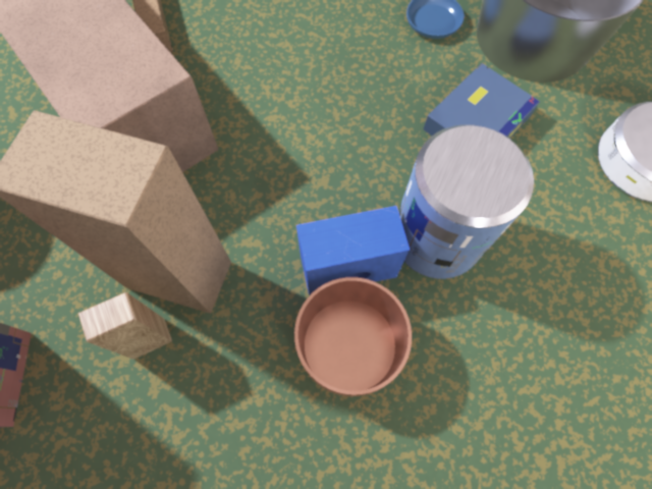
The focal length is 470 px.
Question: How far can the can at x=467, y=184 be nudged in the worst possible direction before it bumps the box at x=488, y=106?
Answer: 1.6 inches

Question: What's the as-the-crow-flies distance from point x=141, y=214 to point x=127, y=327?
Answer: 4.2 inches

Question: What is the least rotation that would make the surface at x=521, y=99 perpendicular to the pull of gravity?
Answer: 0°

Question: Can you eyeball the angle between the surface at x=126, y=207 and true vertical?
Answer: 90°

